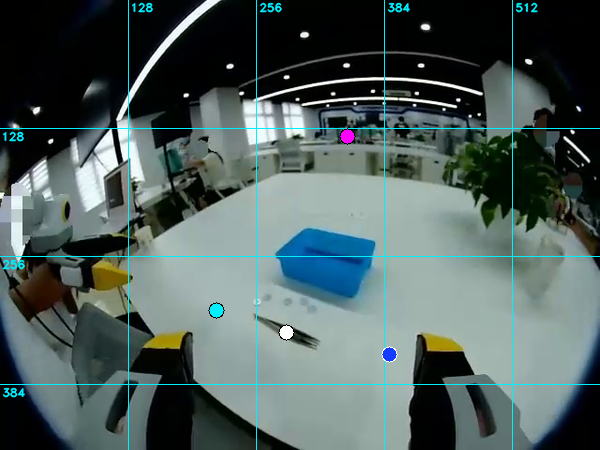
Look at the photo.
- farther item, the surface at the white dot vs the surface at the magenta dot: surface at the magenta dot
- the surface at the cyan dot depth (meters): 0.33
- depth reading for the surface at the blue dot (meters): 0.23
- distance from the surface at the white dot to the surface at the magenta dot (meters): 5.68
